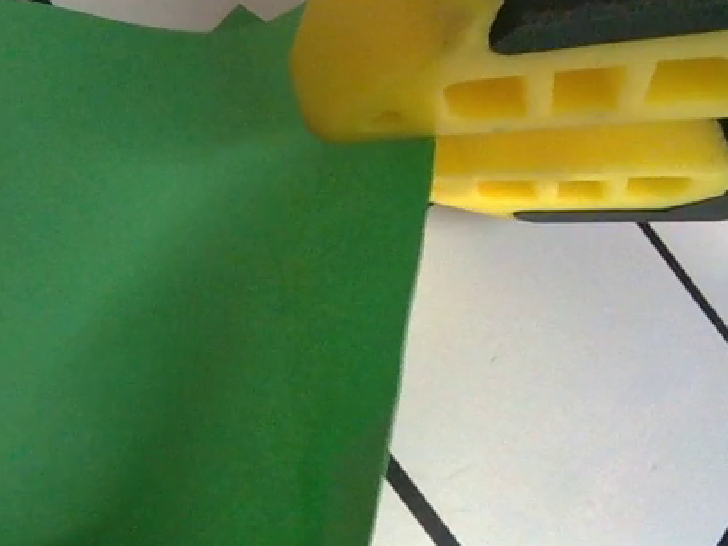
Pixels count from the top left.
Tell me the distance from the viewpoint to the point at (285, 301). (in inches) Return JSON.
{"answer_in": 4.7}

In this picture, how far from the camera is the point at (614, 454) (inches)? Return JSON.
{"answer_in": 5.9}

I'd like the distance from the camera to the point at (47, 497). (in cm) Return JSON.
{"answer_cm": 9.6}

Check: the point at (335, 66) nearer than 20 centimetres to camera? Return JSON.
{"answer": true}

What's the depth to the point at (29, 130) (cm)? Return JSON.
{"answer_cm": 11.7}

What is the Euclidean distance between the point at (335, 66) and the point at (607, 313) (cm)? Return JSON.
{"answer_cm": 10.1}

